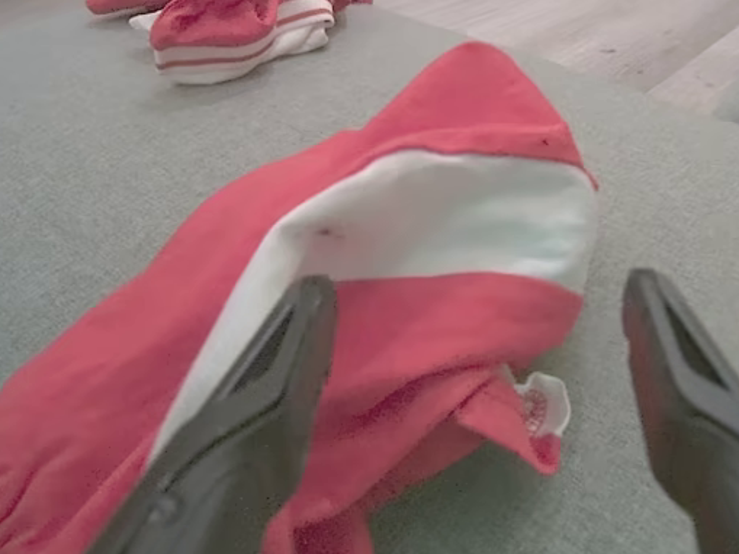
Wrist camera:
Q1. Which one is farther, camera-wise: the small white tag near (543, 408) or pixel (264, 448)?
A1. The small white tag near (543, 408).

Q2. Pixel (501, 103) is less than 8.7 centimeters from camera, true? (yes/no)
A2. No.

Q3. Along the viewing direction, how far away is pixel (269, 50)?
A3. 44.8 centimeters.

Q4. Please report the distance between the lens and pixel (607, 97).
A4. 42.3 centimeters.

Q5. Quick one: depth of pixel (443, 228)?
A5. 18.9 centimeters.

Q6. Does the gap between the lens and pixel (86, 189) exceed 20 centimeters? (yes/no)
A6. Yes.

